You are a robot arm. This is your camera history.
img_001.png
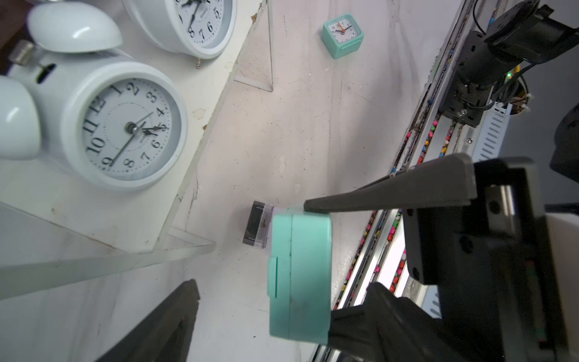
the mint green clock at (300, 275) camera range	3.9 in
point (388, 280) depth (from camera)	12.4 in
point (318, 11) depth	17.3 in
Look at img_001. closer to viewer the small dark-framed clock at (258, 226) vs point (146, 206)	Point (146, 206)
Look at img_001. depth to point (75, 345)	11.4 in
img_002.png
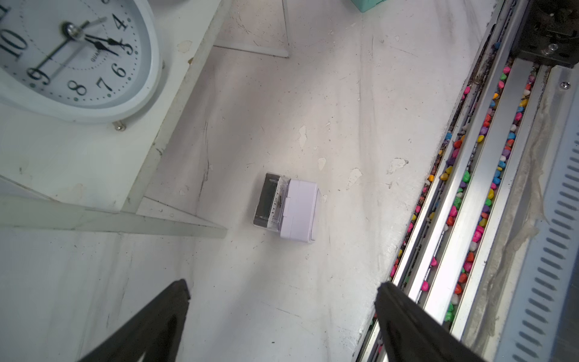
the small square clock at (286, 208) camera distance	8.5 in
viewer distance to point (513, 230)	9.1 in
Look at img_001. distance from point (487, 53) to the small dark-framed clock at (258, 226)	17.7 in
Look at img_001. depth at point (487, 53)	13.1 in
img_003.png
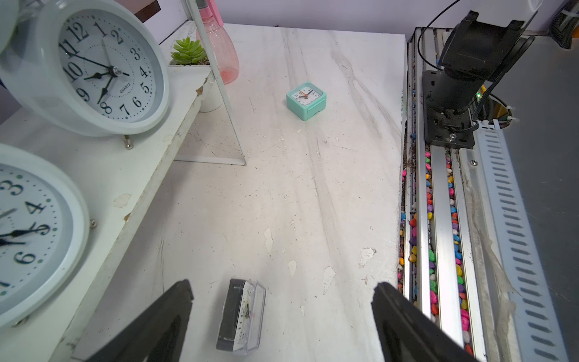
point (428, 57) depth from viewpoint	19.1 in
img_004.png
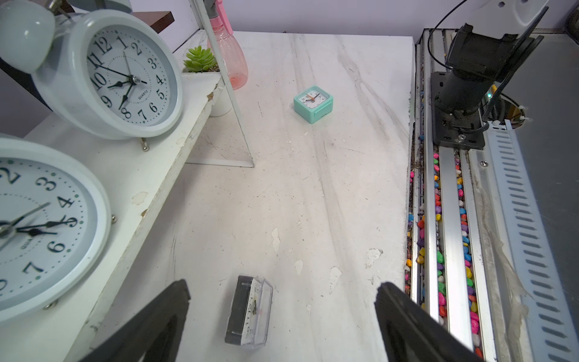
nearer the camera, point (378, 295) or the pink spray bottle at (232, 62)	Point (378, 295)
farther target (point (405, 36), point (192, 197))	Point (405, 36)
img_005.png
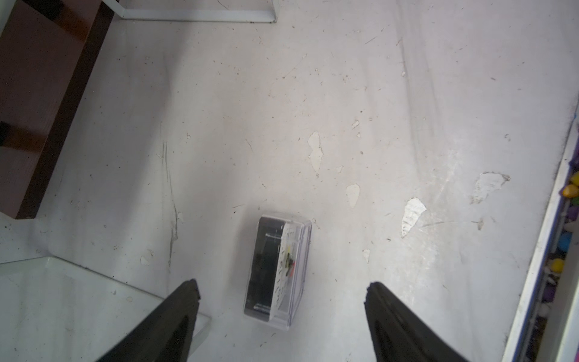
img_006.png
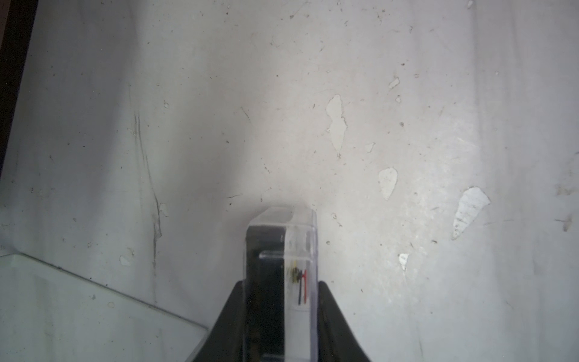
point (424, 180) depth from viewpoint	4.9 in
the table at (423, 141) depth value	4.9 in
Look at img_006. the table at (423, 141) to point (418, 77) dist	1.5 in
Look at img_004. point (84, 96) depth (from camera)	5.0 in
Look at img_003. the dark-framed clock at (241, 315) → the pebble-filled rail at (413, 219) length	10.4 in
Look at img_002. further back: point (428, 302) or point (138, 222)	Point (428, 302)
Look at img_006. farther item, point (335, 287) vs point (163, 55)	Point (163, 55)
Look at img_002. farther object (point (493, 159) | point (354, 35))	Point (354, 35)
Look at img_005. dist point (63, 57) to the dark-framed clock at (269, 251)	13.2 in
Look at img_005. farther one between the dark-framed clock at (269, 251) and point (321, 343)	Point (321, 343)
